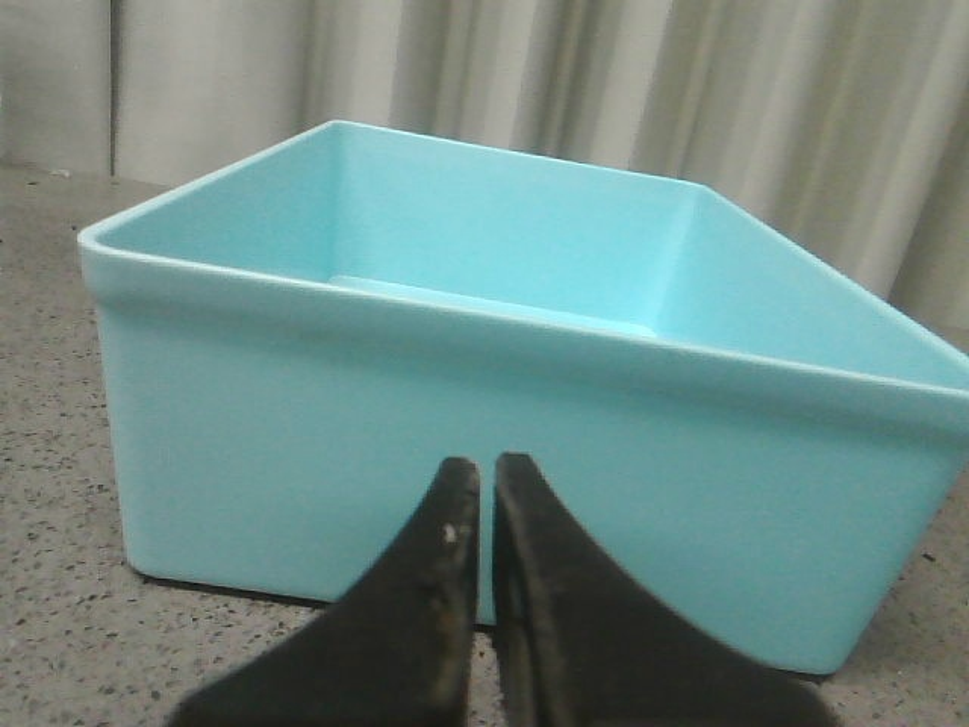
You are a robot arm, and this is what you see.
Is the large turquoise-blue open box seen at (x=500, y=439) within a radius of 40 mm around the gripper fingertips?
no
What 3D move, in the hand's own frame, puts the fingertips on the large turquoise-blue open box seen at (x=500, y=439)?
5 mm right, 25 mm down and 79 mm forward
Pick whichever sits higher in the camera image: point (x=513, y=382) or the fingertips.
point (x=513, y=382)
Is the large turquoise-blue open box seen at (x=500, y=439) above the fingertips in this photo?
yes
